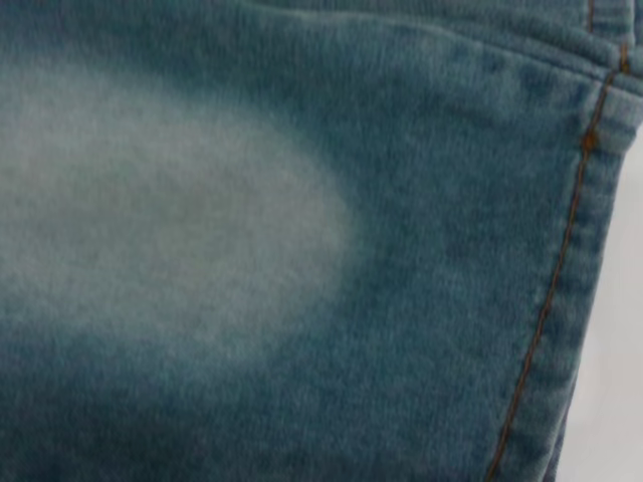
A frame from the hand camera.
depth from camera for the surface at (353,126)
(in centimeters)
21.7 cm or so.

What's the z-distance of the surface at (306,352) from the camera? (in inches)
7.8 in from the camera.

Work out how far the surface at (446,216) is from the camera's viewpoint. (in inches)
Roughly 8.3 in from the viewpoint.

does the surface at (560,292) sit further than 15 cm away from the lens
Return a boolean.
true

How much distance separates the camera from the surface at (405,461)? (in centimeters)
The surface at (405,461) sits about 18.9 cm away.

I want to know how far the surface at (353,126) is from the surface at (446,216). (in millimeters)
Around 46 mm.

